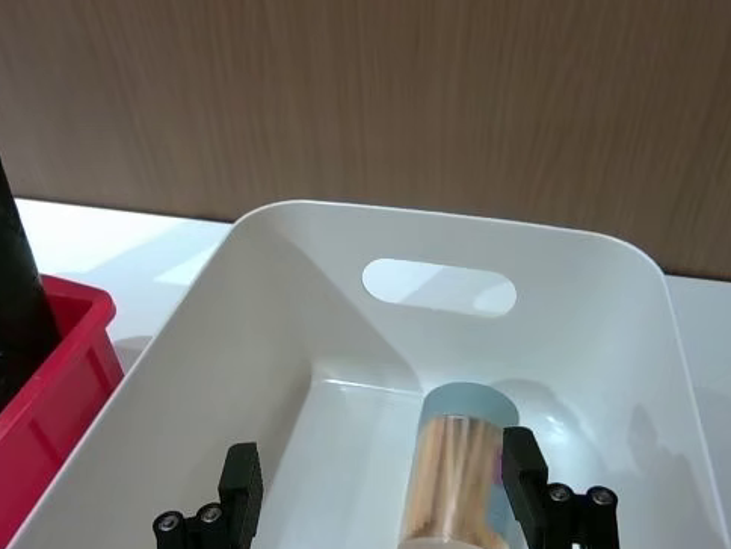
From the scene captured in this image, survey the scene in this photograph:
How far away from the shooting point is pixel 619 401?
273 millimetres

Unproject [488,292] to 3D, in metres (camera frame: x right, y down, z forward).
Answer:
(0.085, 0.012, 0.410)

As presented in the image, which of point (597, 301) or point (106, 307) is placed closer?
point (597, 301)

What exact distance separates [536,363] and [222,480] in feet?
0.694

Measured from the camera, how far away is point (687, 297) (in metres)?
0.407

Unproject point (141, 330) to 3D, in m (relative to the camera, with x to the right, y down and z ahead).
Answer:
(-0.151, 0.038, 0.400)

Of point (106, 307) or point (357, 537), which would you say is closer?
point (357, 537)

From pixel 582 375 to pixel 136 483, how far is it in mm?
214

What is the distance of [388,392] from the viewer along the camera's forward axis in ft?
1.141

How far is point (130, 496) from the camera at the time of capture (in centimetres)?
21.7

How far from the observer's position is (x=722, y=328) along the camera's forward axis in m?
0.386

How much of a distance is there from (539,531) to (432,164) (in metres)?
0.304

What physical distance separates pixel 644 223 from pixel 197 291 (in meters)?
0.301

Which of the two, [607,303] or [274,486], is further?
[274,486]

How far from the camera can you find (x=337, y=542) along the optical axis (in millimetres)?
287

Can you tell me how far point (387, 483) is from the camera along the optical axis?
1.007ft

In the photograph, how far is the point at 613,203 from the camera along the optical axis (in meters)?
0.395

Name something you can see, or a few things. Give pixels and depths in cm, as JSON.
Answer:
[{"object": "white box", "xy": [301, 304], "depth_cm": 33.0}]
